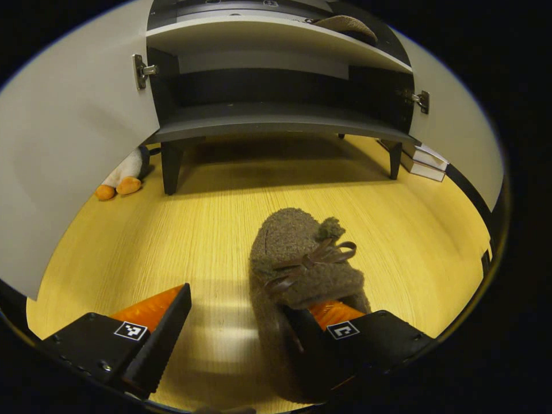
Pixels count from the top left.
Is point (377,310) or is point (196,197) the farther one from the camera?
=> Point (196,197).
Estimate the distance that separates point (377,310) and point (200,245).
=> 23.0 cm.
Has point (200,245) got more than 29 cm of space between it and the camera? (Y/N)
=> N.
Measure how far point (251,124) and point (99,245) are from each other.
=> 30.1 cm.
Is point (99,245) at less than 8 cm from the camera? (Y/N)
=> N.
